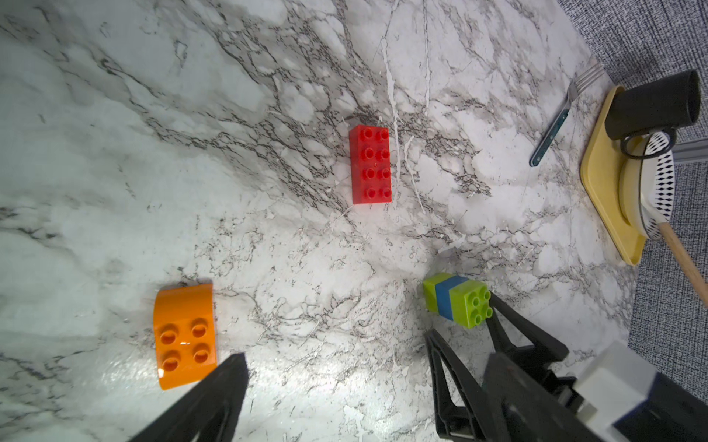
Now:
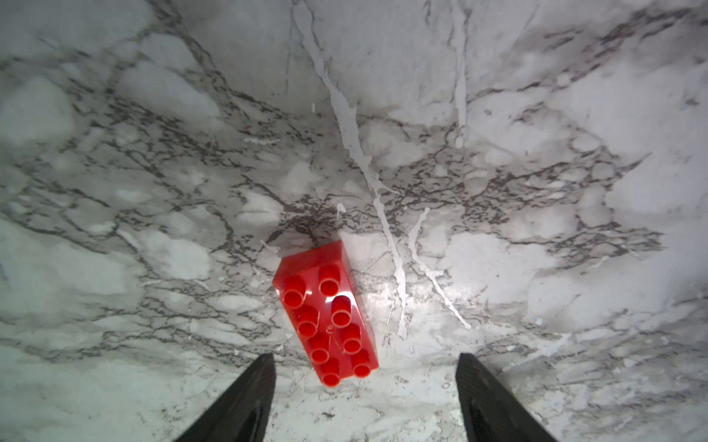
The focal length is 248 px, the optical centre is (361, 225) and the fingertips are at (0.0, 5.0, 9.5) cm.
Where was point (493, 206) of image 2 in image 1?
[436, 147]
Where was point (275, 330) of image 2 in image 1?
[330, 175]
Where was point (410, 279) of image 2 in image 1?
[402, 170]
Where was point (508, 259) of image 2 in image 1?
[441, 177]
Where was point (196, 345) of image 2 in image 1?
[279, 167]
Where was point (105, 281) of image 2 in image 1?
[247, 99]
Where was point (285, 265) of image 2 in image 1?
[359, 127]
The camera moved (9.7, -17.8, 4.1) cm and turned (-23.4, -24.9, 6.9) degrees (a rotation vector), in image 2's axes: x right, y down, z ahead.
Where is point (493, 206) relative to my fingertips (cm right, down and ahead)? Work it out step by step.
Same point in image 1: (436, 147)
Lens distortion: small
Without the rotation = (436, 147) rotated by (23.4, 24.9, -6.9) degrees = (613, -74)
Parallax in y = -74 - 206 = -280 px
Pixels from centre = -74 - 225 = -299 px
Depth = (focal length * move down - pixels from centre * move ahead) / parallax = (248 * (-17.8) - (-299) * 4.1) / (-280) = (-4414.4 - (-1225.9)) / (-280) = -3188.5 / (-280) = 11.4 cm
Right of the camera = (x - centre x) * depth / focal length = (493 - 361) * 11.4 / 248 = 6.1 cm
Down from the camera = (y - centre y) * depth / focal length = (206 - 225) * 11.4 / 248 = -0.9 cm
From the fingertips = (right, down, depth) - fingertips = (6.1, -0.9, 11.4) - (0.0, 5.0, 9.5) = (6.1, -5.9, 1.9) cm
Between the fingers? no
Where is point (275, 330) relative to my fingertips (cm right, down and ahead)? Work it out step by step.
Same point in image 1: (330, 175)
Lens distortion: small
Without the rotation = (330, 175) rotated by (23.4, 24.9, -6.9) degrees = (432, 44)
Parallax in y = 44 - 330 = -286 px
Pixels from centre = 44 - 225 = -181 px
Depth = (focal length * move down - pixels from centre * move ahead) / parallax = (248 * (-17.8) - (-181) * 4.1) / (-286) = (-4414.4 - (-742.1)) / (-286) = -3672.3 / (-286) = 12.8 cm
Right of the camera ≈ -4.5 cm
Down from the camera ≈ 5.1 cm
From the fingertips = (right, down, depth) - fingertips = (-4.5, 5.1, 12.8) - (0.0, 5.0, 9.5) = (-4.5, 0.1, 3.3) cm
Between the fingers? no
